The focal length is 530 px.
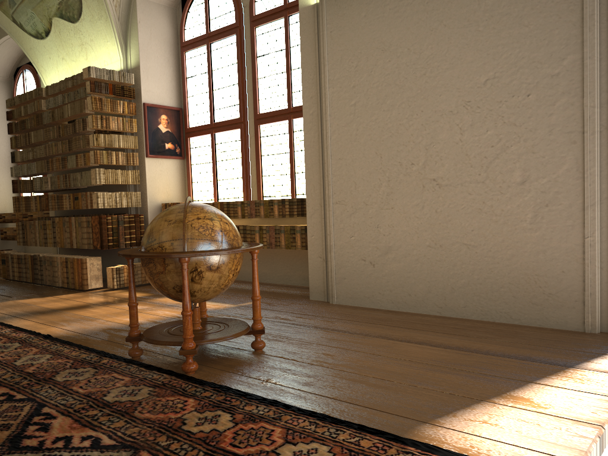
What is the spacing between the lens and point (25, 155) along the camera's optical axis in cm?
1091

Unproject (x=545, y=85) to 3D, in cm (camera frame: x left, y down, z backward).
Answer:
(-237, -150, -515)

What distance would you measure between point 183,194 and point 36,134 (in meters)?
3.13

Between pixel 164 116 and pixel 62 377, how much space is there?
6839mm

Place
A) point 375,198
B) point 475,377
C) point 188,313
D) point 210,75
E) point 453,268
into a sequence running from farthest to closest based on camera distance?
1. point 210,75
2. point 375,198
3. point 453,268
4. point 188,313
5. point 475,377

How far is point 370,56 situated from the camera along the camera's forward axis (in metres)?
6.39

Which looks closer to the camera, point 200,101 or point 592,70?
point 592,70

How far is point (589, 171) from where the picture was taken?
496 centimetres

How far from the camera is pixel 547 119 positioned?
5.17m

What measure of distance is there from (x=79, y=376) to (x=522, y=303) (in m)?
4.25

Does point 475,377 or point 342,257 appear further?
point 342,257

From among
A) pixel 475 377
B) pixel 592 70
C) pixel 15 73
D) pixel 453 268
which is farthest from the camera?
pixel 15 73

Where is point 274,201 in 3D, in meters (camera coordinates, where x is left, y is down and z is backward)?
(0.46, -0.57, -8.08)

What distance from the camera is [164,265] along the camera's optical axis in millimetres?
4344

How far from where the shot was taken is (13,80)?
15.2 meters

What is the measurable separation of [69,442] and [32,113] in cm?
933

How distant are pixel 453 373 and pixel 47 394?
300 centimetres

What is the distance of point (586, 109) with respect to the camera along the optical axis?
4.93 m

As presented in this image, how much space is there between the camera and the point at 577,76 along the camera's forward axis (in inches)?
196

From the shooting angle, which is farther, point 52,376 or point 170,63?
point 170,63

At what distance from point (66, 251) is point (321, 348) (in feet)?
29.1

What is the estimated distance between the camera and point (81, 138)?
9.28 meters

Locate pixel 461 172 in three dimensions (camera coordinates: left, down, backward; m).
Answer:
(-1.73, -0.72, -5.76)
